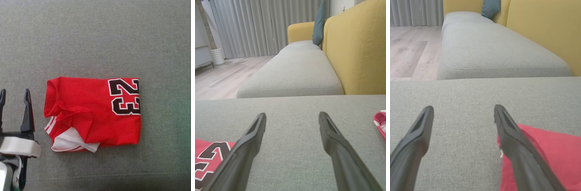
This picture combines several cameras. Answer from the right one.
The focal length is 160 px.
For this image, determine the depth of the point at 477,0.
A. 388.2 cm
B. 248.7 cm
B
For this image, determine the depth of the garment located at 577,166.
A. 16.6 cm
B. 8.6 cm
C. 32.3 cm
A
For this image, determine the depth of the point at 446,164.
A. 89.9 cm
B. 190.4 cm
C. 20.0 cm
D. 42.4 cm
C
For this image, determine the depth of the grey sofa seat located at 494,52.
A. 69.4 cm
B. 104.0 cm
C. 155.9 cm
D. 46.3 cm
A
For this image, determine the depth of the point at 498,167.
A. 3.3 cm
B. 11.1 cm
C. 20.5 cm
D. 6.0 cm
C
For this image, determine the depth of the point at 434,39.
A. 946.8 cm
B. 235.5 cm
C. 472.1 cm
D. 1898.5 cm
B
